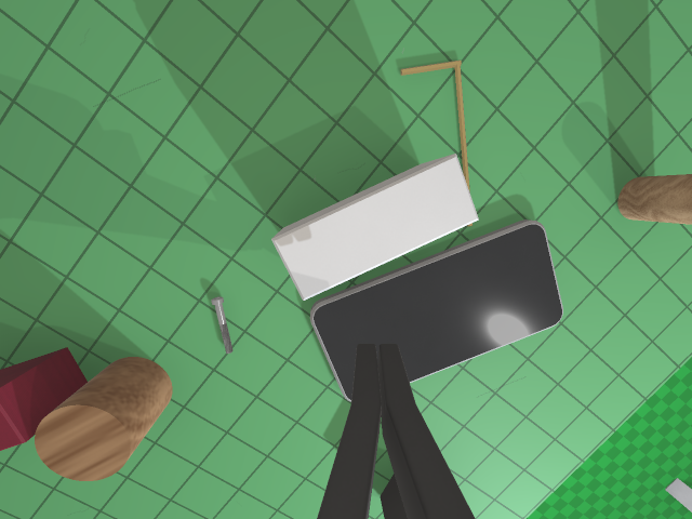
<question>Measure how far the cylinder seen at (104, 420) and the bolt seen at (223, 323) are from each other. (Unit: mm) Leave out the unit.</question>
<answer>63</answer>
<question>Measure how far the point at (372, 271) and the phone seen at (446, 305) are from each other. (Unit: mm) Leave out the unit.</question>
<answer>46</answer>
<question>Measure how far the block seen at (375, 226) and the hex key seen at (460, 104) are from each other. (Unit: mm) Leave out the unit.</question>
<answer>89</answer>
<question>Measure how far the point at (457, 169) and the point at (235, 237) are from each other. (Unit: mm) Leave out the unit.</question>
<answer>116</answer>
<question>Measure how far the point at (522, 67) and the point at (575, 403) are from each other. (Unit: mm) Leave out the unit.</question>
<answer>213</answer>
